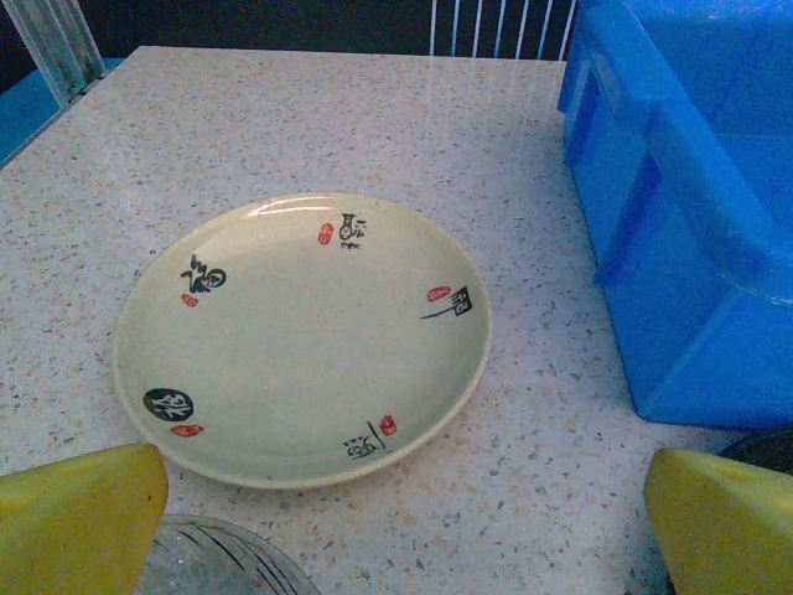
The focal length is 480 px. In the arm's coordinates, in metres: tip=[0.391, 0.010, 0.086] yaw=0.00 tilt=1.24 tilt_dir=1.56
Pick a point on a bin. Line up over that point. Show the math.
Bin: at (694, 223)
Where the gripper would land: (396, 578)
Offset right in the image ≈ 0.074 m
Offset up in the image ≈ 0.059 m
Image right, in the arm's axes = (cos(yaw), sin(yaw)) = (cos(0.00), sin(0.00)) = (1.000, 0.000)
Image up, in the arm's axes = (-sin(yaw), cos(yaw)) = (0.000, 1.000)
Move = offset right × image right + offset up × image up = 0.074 × (1.000, 0.000) + 0.059 × (0.000, 1.000) = (0.074, 0.059) m
Goal = tip + move = (0.391, 0.010) + (0.074, 0.059) = (0.465, 0.069) m
Length of the move = √(0.074² + 0.059²) = 0.095 m
Lined up before moving (within 0.02 m)? 0.095 ≥ 0.02, so no
